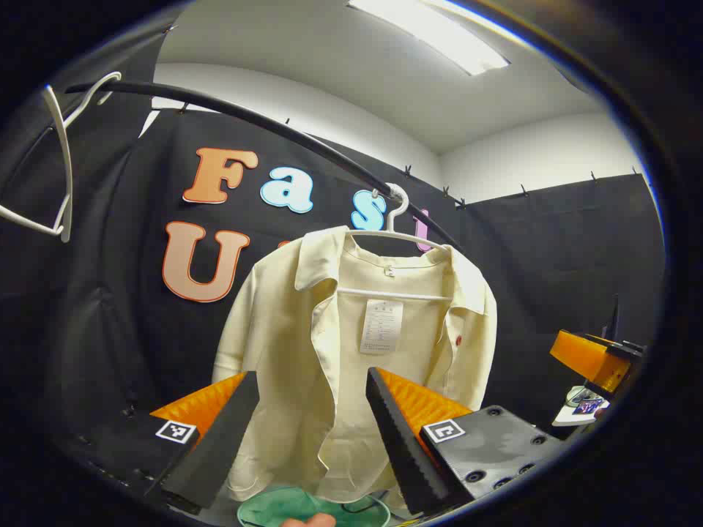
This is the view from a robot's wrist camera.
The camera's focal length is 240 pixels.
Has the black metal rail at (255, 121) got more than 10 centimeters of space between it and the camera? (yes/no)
Yes.
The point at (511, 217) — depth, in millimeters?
Relative to the camera, the point at (511, 217) sits at a depth of 1139 millimeters.
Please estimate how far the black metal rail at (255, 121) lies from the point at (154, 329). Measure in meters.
The real-world distance between the black metal rail at (255, 121) and the point at (154, 329) is approximately 0.866 meters.
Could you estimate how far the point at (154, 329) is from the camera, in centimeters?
The distance between the lens and the point at (154, 329) is 59.8 centimeters.
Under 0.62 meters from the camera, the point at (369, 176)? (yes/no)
Yes.
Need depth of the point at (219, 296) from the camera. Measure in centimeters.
Measured from the camera, the point at (219, 296) is 70.9 centimeters away.
